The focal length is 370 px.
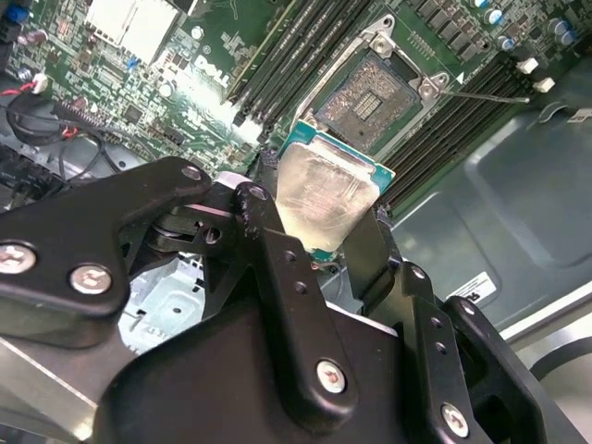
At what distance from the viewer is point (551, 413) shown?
3.33 inches

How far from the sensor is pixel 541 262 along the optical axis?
0.20 meters

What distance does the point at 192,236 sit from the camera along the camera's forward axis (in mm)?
105

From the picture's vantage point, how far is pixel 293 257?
0.09 metres

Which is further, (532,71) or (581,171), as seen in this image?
(532,71)

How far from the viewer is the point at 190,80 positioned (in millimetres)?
258

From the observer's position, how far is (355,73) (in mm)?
250

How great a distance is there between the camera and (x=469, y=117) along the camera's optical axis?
269 mm

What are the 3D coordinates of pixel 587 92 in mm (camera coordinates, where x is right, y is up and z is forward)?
(187, 82, 231)

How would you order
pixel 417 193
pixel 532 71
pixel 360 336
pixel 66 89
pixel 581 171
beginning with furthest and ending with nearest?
pixel 417 193 → pixel 66 89 → pixel 532 71 → pixel 581 171 → pixel 360 336

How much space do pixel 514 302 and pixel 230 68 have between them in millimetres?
227

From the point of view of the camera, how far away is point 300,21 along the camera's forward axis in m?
0.23

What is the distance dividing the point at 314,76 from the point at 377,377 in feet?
0.73

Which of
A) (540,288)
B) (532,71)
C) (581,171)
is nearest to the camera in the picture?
(540,288)

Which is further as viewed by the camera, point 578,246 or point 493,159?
point 493,159

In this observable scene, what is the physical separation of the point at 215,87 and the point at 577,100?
0.24 meters

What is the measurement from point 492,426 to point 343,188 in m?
0.09

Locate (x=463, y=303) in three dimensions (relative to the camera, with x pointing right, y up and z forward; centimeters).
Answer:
(5.2, -2.6, 11.3)

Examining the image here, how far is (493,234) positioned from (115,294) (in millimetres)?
233

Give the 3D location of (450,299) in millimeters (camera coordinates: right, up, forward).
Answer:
(49, -25, 115)

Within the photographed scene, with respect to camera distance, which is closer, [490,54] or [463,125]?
[490,54]

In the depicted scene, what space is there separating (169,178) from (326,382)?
0.07 meters

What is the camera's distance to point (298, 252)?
90mm
